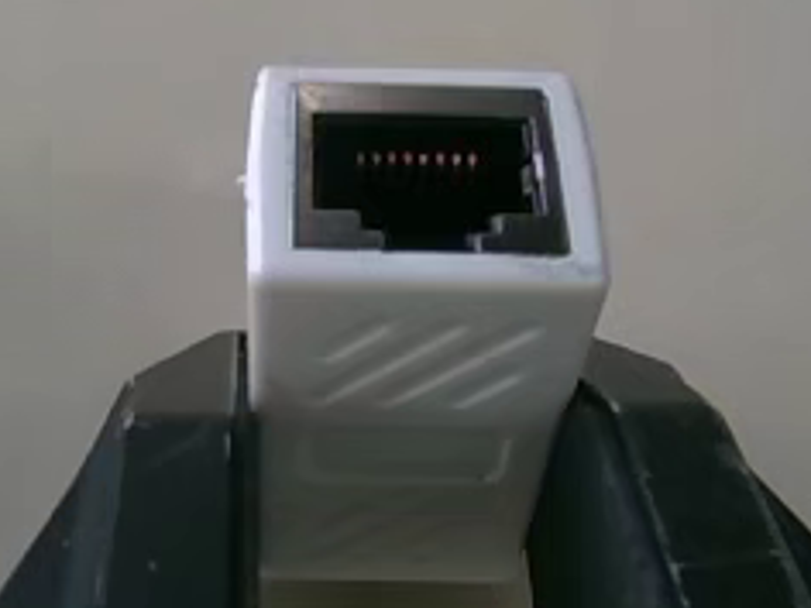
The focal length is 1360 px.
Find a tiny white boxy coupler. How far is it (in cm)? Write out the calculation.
Position in the image: (417, 304)
Opposite edges: (249, 322), (597, 328)
Size in pixels = √((597 − 249)² + (328 − 322)²) = 348 px
True size ≈ 2.0 cm
Distance from the camera = focal length × true size ÷ size in pixels = 1360 × 2.0 ÷ 348 = 7.8 cm
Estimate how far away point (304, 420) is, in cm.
8.4
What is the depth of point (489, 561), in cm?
9.3
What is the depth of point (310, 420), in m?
0.084
